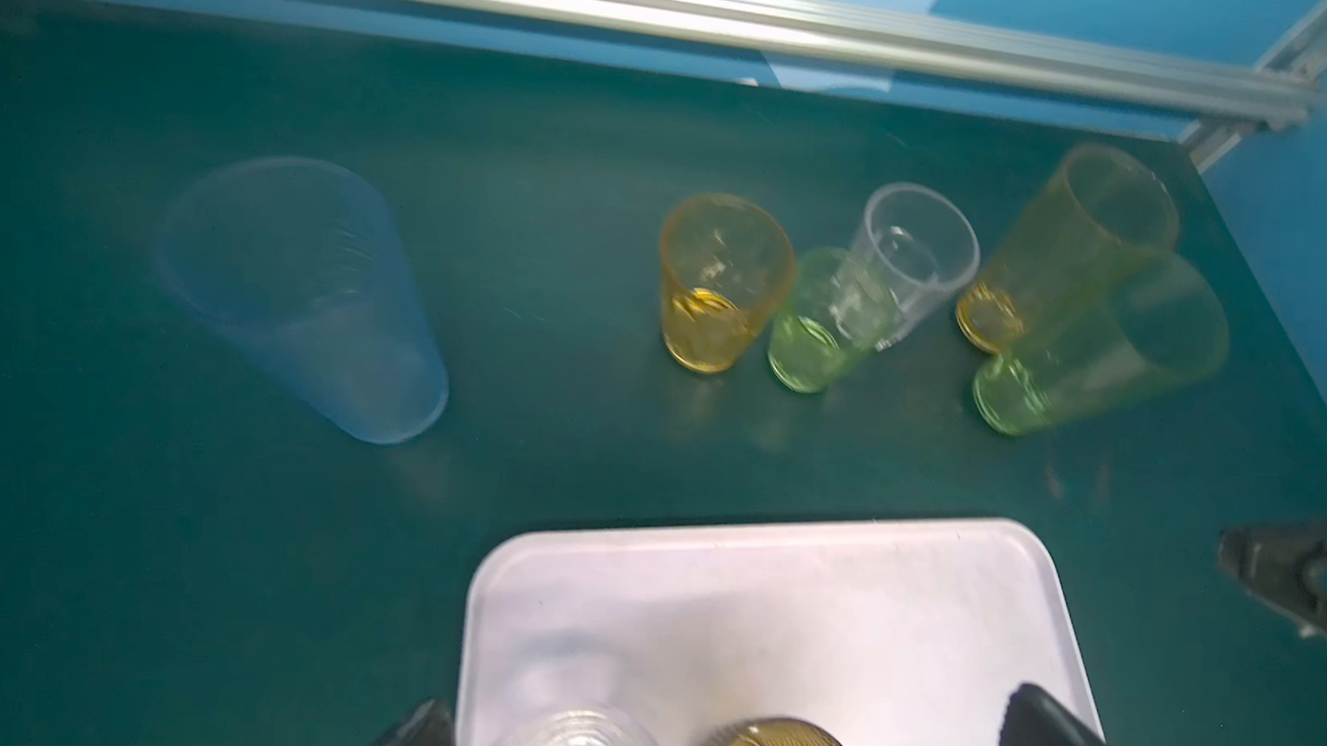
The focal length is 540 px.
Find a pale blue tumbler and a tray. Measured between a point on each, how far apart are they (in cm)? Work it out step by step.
Pale blue tumbler: at (253, 267), depth ≈ 24.6 cm
Tray: at (868, 628), depth ≈ 34.4 cm
Difference across the image ≈ 35.8 cm
Depth difference = 34.4 - 24.6 = 9.8 cm
Straight-line distance = √(difference across the image² + depth difference²) = √(35.8² + 9.8²) = 37.1 cm
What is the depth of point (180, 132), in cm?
37.6
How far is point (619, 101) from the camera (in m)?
0.477
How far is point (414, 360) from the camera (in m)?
0.280
